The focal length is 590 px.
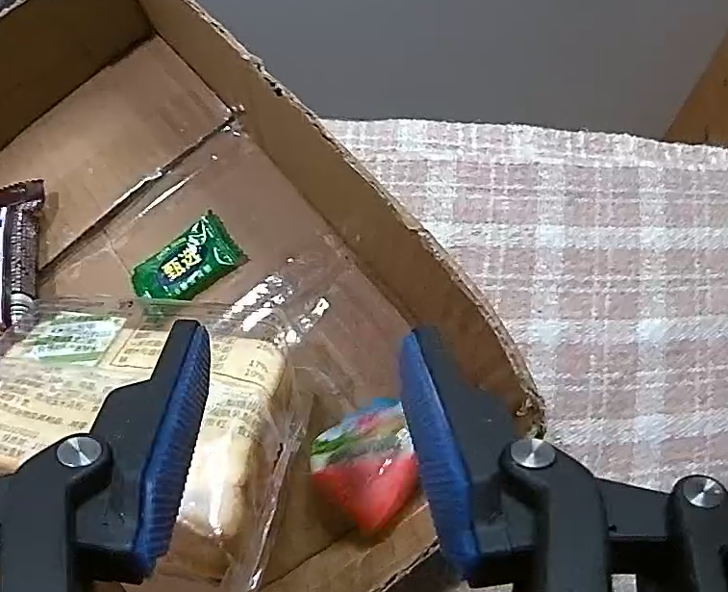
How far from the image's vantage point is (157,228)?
23.5cm

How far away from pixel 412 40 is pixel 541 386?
0.625 m

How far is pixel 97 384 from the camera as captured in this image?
6.14 inches

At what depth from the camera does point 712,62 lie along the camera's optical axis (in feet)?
2.183

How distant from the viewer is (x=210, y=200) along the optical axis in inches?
9.34

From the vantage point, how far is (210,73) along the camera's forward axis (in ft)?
0.760

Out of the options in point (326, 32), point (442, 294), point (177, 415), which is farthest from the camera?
point (326, 32)

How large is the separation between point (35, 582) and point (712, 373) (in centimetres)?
23.5

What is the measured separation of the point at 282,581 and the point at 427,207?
154 millimetres

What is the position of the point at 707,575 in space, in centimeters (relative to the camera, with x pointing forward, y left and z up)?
(5.9, -4.3, -3.7)

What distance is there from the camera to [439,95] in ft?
2.750

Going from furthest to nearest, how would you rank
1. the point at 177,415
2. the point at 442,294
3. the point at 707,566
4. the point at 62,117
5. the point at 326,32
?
the point at 326,32
the point at 62,117
the point at 442,294
the point at 177,415
the point at 707,566

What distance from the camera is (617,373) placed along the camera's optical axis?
0.214m

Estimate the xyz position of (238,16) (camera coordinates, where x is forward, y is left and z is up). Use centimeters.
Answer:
(71.0, 16.2, 36.6)

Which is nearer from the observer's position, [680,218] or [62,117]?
[680,218]

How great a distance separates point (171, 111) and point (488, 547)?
233 millimetres

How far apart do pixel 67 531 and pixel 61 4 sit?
0.794 ft

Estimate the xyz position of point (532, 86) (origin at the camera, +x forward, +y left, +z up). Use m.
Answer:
(0.785, -0.246, 0.289)

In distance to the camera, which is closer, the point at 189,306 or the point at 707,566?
the point at 707,566

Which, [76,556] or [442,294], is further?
[442,294]

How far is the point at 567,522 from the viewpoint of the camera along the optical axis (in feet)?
0.229

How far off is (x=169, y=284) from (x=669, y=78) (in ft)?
2.537

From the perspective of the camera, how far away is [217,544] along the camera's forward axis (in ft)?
0.434
